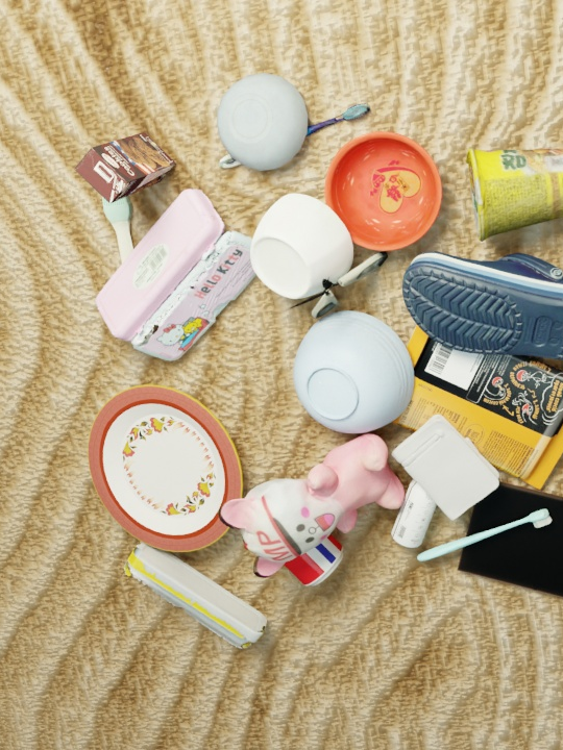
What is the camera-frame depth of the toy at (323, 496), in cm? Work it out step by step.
Edges: (228, 526), (385, 442)
Physical span across the line of sight ≈ 21.4 cm
Apparent span = √((385 - 228)² + (526 - 442)²) = 178 px
Focal length ≈ 960 px
Distance from the camera = focal length · physical span / apparent span = 960 · 21.4 / 178 = 115.4 cm
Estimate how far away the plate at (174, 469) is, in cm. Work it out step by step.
Edges: (165, 387), (165, 550)
Physical span across the line of sight ≈ 21.3 cm
Apparent span = 550 - 387 = 163 px
Distance from the camera = focal length · physical span / apparent span = 960 · 21.3 / 163 = 125.4 cm
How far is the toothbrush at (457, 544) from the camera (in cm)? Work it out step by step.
Edges: (419, 561), (550, 515)
Physical span across the line of sight ≈ 17.3 cm
Apparent span = √((550 - 419)² + (561 - 515)²) = 139 px
Distance from the camera = focal length · physical span / apparent span = 960 · 17.3 / 139 = 119.5 cm
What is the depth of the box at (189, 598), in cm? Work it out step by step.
Edges: (132, 551), (260, 637)
Physical span across the line of sight ≈ 20.9 cm
Apparent span = √((260 - 132)² + (637 - 551)²) = 154 px
Distance from the camera = focal length · physical span / apparent span = 960 · 20.9 / 154 = 130.3 cm
